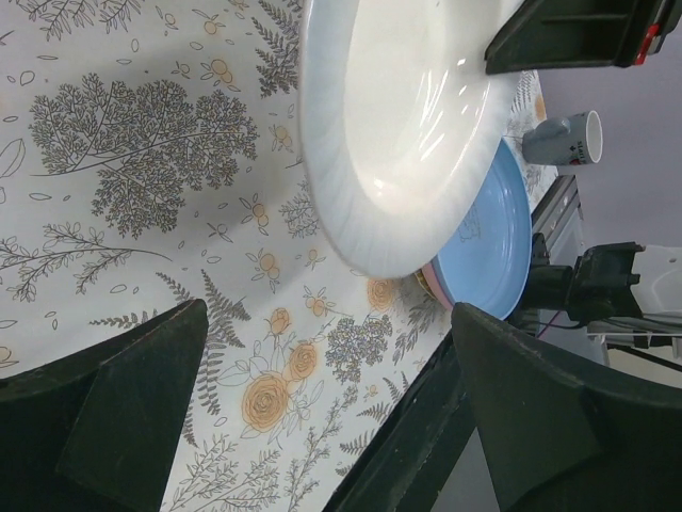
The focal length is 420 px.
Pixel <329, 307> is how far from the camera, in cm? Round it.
34
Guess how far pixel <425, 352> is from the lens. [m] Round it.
0.43
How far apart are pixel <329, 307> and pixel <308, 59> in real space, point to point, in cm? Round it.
25
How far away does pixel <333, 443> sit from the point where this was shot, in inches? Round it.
13
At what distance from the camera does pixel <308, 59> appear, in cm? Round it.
10
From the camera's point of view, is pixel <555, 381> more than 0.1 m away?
No
